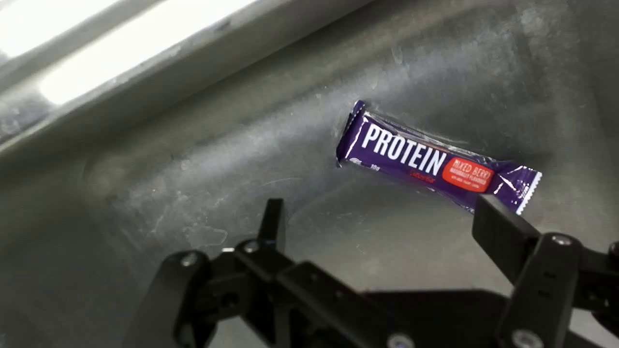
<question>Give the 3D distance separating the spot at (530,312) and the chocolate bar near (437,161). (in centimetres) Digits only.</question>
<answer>18</answer>
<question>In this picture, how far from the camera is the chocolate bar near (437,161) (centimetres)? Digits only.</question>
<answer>25</answer>
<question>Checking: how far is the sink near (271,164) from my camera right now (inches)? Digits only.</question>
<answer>11</answer>
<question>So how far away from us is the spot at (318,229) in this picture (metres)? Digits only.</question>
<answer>0.29</answer>
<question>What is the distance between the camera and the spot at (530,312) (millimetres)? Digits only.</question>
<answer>79</answer>
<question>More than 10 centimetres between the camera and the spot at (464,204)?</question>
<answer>yes</answer>
